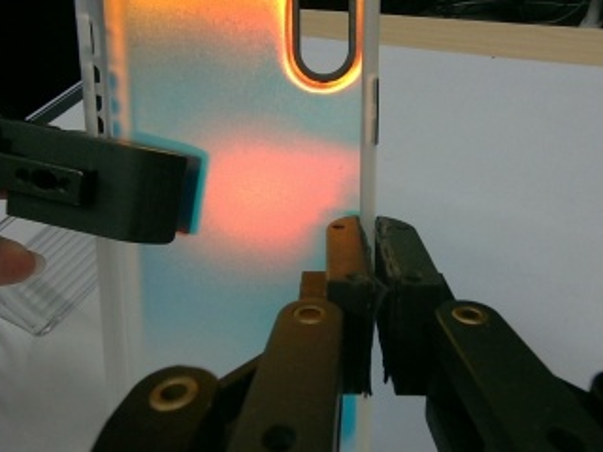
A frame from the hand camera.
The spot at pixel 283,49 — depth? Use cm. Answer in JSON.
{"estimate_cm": 11.7}
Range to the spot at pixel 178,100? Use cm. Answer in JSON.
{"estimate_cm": 12.2}
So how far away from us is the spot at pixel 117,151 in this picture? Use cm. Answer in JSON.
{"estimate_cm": 9.8}
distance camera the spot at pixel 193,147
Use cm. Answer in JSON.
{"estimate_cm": 12.5}
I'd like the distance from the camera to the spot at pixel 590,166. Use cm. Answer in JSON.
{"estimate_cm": 23.5}
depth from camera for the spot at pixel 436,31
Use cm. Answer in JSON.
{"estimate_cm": 41.3}
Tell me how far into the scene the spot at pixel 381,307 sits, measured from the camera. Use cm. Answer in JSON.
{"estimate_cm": 8.1}
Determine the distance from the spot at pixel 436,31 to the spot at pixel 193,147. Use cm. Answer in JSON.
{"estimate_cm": 38.1}
